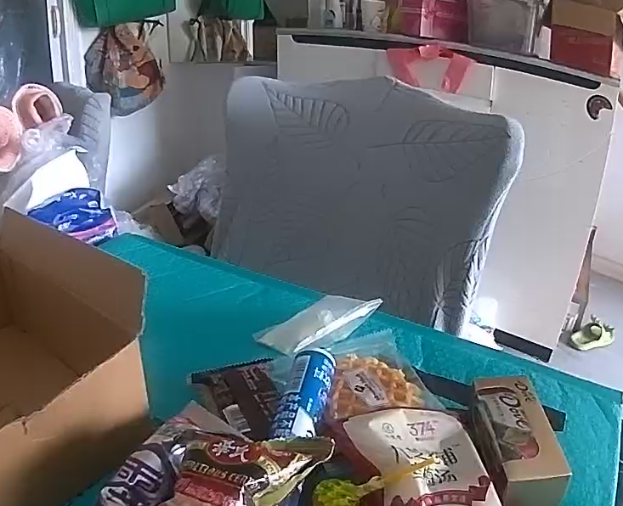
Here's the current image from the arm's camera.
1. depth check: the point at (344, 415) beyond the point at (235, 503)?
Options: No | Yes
Yes
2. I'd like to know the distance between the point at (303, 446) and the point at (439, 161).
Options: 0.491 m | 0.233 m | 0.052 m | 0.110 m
0.491 m
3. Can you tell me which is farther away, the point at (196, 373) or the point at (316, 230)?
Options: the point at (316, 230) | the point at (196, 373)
the point at (316, 230)
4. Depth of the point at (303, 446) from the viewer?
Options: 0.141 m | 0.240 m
0.240 m
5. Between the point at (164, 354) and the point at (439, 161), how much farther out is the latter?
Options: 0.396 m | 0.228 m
0.228 m
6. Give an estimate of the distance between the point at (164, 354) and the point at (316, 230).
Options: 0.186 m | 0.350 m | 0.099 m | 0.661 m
0.350 m
